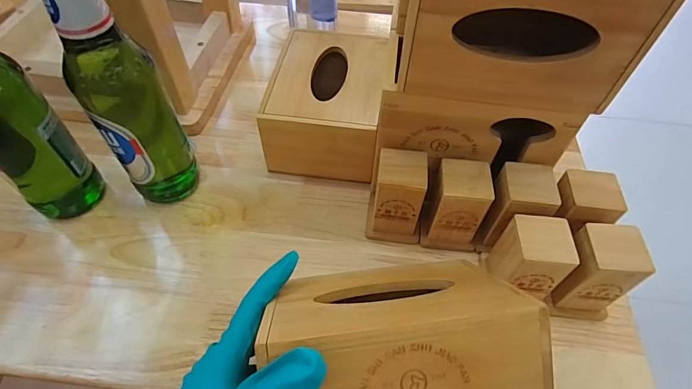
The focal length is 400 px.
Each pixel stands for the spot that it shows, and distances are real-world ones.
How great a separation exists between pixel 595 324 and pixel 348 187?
27.2cm

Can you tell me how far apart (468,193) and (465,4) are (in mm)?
151

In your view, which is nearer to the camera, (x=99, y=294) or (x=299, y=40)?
(x=99, y=294)

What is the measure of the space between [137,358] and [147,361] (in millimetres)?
10

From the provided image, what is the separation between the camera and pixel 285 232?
0.409 metres

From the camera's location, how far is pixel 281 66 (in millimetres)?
440

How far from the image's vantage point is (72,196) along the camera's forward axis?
40.6 cm

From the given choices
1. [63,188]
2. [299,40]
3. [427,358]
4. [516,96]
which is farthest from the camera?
[299,40]

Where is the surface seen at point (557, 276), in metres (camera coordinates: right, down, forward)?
(0.170, 0.066, 0.319)

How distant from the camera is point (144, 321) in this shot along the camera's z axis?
1.158 feet

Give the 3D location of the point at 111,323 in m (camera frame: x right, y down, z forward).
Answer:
(-0.210, 0.115, 0.354)

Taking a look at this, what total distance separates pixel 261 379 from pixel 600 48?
0.294m

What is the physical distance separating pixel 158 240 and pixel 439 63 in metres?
0.314

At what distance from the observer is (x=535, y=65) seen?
284 millimetres

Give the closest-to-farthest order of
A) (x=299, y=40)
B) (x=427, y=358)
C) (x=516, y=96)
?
(x=427, y=358) < (x=516, y=96) < (x=299, y=40)

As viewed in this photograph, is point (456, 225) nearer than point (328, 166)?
Yes

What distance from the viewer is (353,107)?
40.0 centimetres

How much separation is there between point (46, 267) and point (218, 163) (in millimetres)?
195

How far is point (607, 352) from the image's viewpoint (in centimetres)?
34.3

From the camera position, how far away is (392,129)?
35.7 centimetres

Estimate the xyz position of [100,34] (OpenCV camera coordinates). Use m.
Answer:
(-0.178, -0.116, 0.288)

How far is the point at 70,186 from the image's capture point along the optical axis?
0.404m
